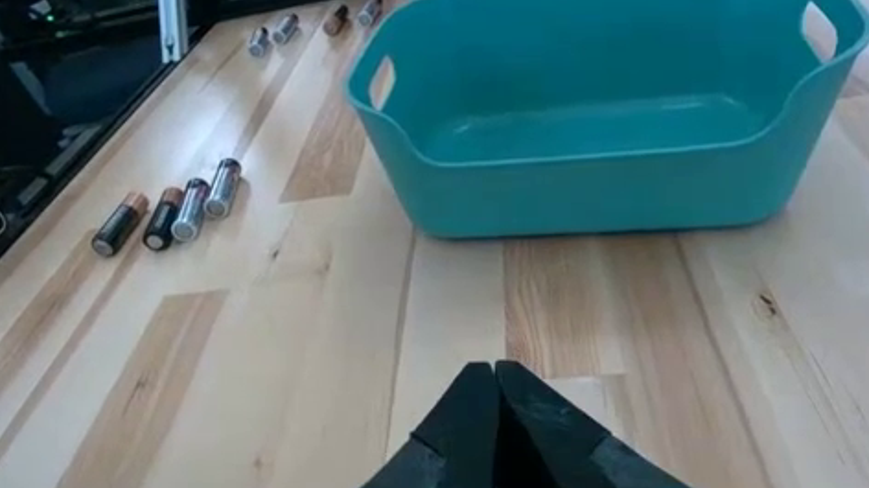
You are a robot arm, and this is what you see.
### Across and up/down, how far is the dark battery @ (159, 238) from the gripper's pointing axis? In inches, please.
Left 6.6 inches; down 1.4 inches

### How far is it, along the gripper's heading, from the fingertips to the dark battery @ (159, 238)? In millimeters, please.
235 millimeters

